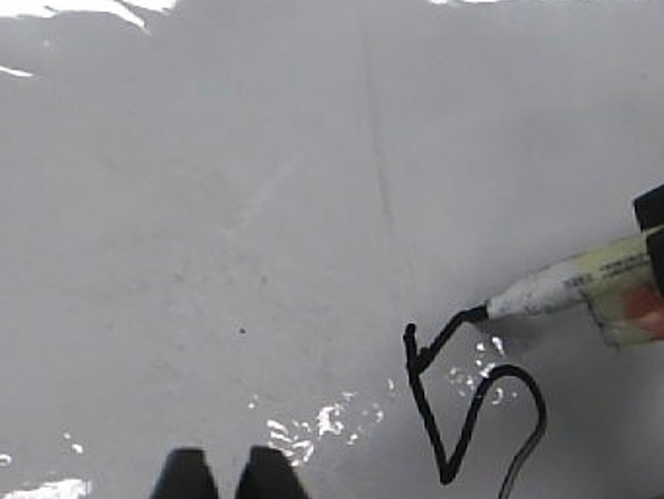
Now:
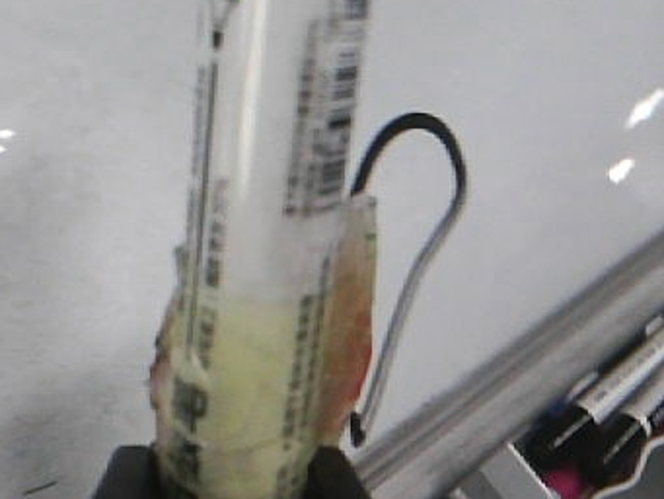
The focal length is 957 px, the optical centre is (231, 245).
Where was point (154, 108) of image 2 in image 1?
[362, 334]
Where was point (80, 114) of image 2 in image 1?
[325, 331]
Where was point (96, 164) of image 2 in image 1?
[331, 359]
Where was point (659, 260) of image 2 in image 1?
out of view
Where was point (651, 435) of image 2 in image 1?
out of view
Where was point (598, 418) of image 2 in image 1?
out of view
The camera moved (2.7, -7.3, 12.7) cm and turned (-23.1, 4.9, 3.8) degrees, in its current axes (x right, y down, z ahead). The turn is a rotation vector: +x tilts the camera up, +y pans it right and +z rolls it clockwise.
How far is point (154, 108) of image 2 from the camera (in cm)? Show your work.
Same point in image 1: (362, 334)
Lens distortion: small
Corrected for the turn = (362, 334) rotated by (23.1, -4.9, -3.8) degrees = (275, -68)
Disparity in y = -68 - 108 = -176 px
Pixels from centre = -68 - 245 = -313 px
Depth = (focal length * move down - pixels from centre * move ahead) / disparity = (957 * (-7.3) - (-313) * 12.7) / (-176) = (-6986.1 - (-3975.1)) / (-176) = -3011 / (-176) = 17.1 cm
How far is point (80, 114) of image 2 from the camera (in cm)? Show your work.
Same point in image 1: (325, 331)
Lens distortion: small
Corrected for the turn = (325, 331) rotated by (23.1, -4.9, -3.8) degrees = (237, -69)
Disparity in y = -69 - 114 = -183 px
Pixels from centre = -69 - 245 = -314 px
Depth = (focal length * move down - pixels from centre * move ahead) / disparity = (957 * (-7.3) - (-314) * 12.7) / (-183) = (-6986.1 - (-3987.8)) / (-183) = -2998.3 / (-183) = 16.4 cm
